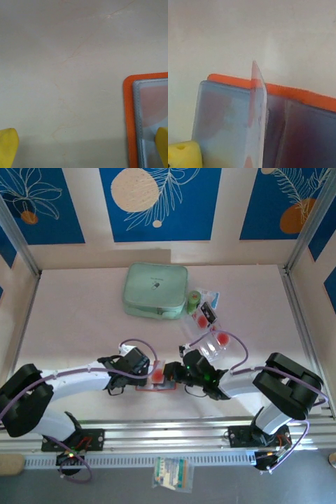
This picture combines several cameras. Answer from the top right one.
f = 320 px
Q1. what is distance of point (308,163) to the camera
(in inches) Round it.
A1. Approximately 5 inches

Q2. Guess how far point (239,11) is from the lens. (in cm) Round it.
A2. Approximately 17 centimeters

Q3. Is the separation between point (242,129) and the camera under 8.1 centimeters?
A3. No

